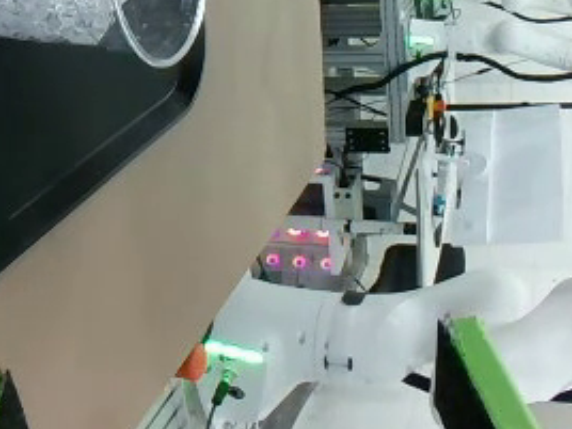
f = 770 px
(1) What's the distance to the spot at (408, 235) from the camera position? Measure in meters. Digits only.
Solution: 2.915
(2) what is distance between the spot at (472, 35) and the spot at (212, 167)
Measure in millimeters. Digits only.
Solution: 1914
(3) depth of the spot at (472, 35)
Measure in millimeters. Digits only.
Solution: 2368
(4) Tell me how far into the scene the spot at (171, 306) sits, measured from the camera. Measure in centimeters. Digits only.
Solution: 60.0
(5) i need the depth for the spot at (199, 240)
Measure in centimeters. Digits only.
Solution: 64.2
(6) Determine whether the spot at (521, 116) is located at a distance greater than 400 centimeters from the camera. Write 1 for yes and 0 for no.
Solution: 0
